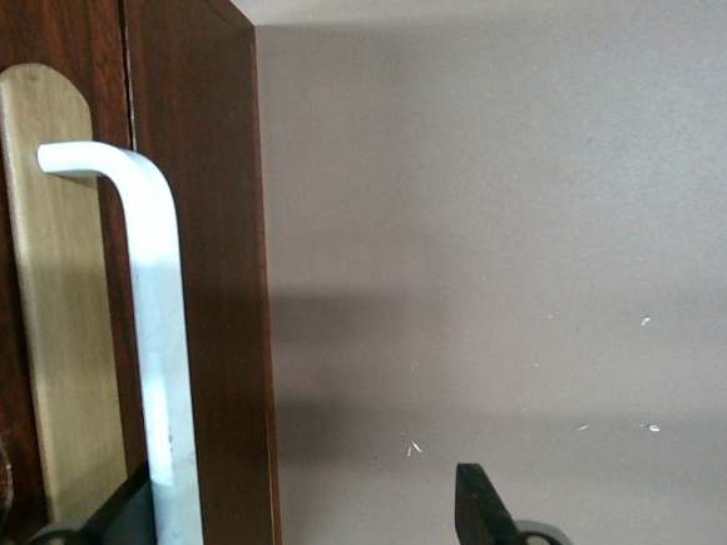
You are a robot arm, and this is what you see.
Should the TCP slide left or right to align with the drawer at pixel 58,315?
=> left
